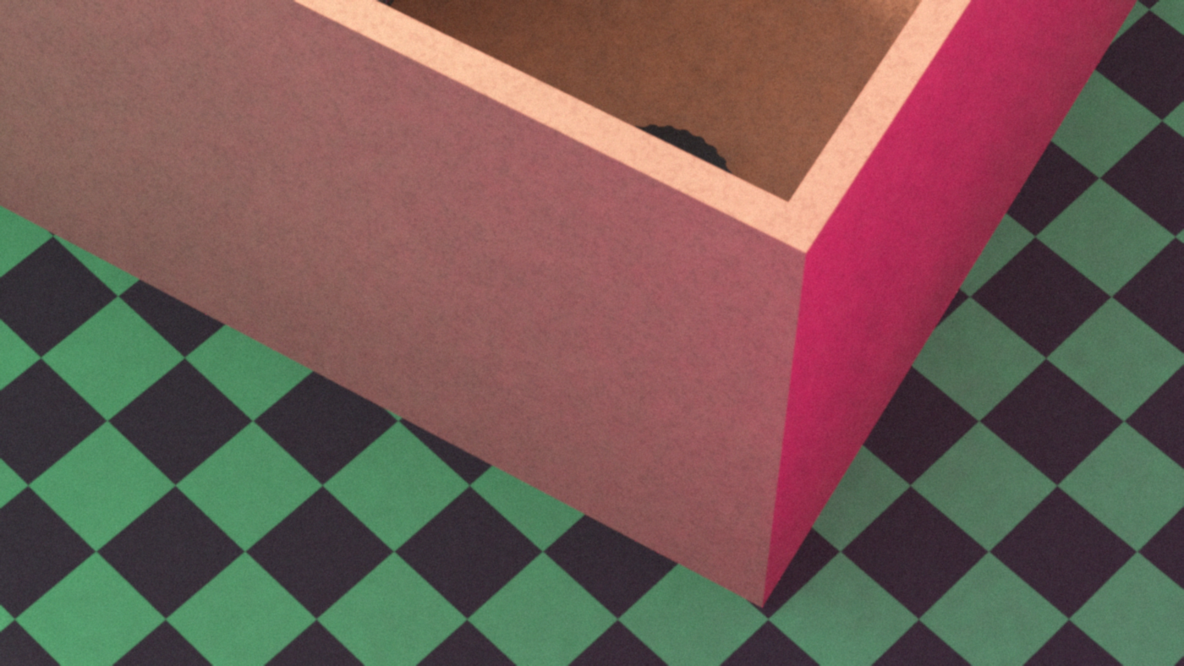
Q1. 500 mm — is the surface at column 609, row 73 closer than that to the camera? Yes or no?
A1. No.

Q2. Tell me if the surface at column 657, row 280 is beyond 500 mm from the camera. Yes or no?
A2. Yes.

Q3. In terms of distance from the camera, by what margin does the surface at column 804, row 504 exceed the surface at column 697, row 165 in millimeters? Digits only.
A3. 124

